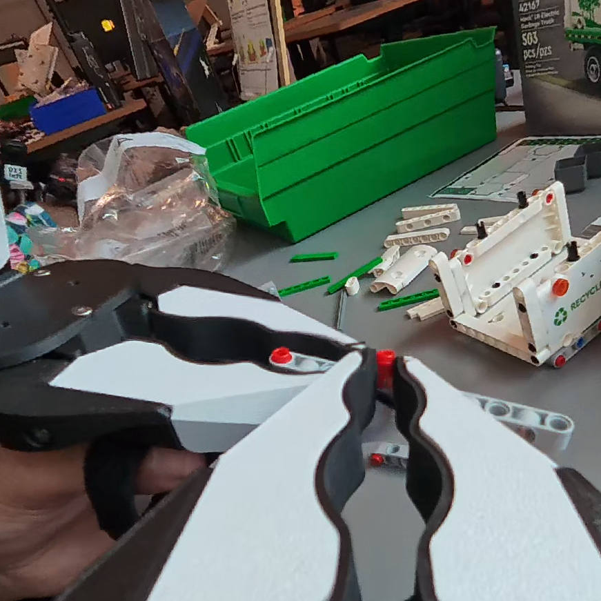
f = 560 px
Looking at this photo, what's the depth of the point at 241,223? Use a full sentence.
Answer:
From where the picture was taken, the point at 241,223 is about 69.2 cm away.
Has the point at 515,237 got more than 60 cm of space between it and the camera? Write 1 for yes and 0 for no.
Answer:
0
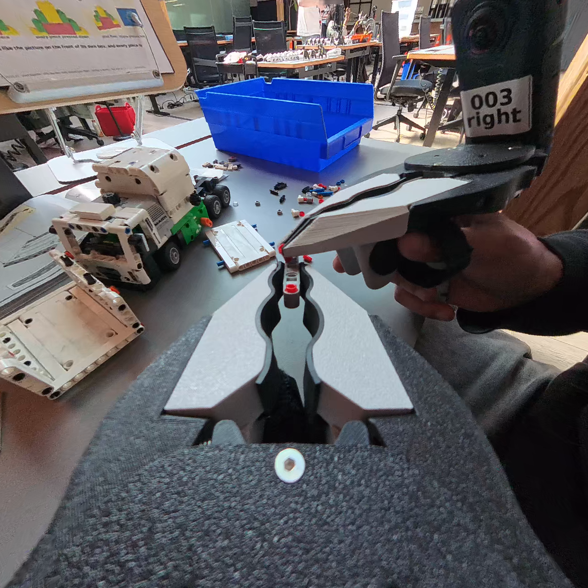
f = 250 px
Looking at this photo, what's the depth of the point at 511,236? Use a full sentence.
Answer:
From where the picture was taken, the point at 511,236 is about 15.5 cm away.
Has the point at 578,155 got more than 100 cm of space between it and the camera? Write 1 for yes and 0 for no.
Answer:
0
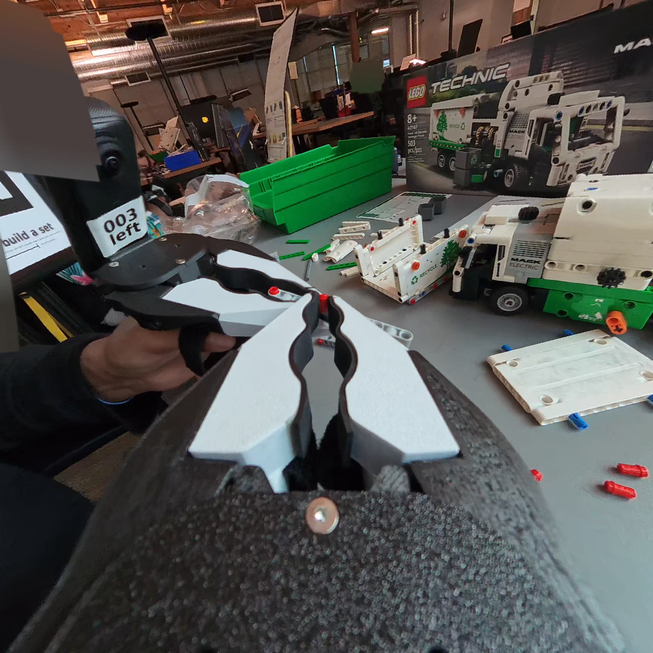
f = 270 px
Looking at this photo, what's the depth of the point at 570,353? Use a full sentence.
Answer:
From where the picture was taken, the point at 570,353 is about 19.6 cm away.
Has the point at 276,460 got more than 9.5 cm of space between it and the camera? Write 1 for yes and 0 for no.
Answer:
0
